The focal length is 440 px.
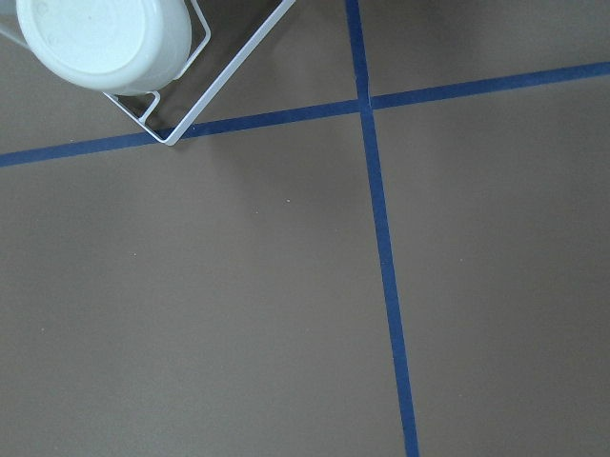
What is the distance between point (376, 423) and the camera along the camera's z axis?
33.7cm

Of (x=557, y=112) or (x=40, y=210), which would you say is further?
(x=40, y=210)

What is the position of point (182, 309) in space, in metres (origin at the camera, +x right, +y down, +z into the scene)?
(-0.095, 0.061, 0.344)

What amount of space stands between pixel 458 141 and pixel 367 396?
0.204 metres

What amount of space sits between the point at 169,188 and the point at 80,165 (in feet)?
0.239

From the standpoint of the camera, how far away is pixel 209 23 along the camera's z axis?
336 millimetres

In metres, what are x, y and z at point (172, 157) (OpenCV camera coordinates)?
(-0.103, -0.057, 0.341)

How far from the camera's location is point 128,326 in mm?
347

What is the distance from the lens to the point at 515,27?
324 mm

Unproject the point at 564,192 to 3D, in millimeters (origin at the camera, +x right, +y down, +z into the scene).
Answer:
(190, -28, 325)

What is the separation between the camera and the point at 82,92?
34.4 centimetres

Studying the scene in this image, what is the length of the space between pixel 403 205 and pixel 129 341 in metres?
0.237

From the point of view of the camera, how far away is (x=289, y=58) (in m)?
0.334

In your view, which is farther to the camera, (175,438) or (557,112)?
(175,438)

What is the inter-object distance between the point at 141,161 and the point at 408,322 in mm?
238

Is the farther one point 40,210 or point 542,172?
point 40,210

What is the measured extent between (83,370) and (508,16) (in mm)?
421

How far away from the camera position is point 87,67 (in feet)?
0.602

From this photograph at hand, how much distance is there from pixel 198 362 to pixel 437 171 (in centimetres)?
23.3

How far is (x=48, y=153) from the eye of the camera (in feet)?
1.138

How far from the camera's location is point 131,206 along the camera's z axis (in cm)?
34.4
